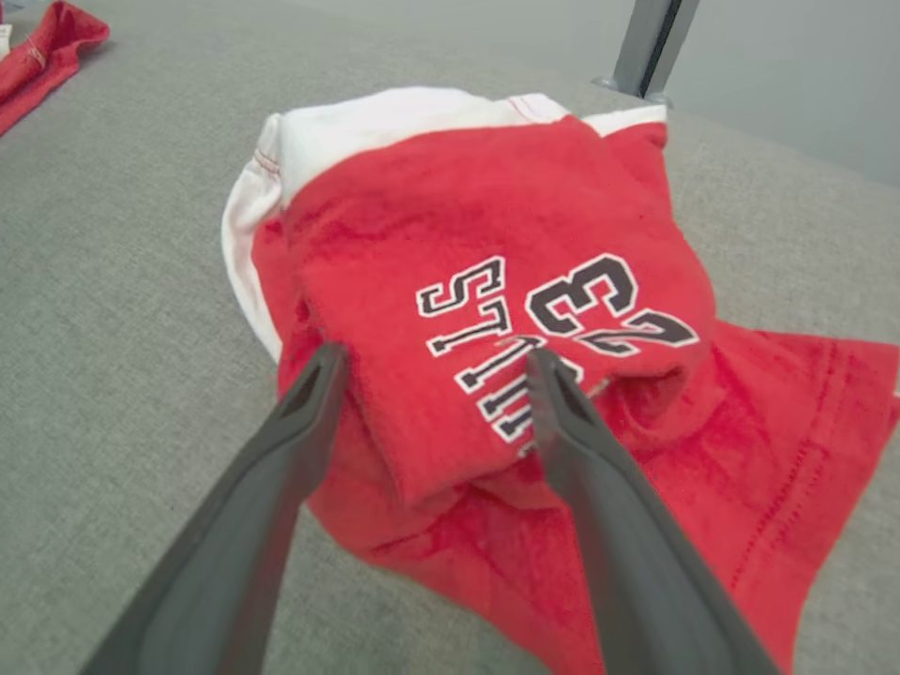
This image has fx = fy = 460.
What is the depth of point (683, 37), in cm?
48.7
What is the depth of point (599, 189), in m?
0.139
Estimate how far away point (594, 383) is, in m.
0.103
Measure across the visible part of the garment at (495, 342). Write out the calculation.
True size ≈ 21.1 cm
Endpoints: (223, 226), (860, 497)
Size in the image = √((860 − 223)² + (497 − 226)²) = 692 px
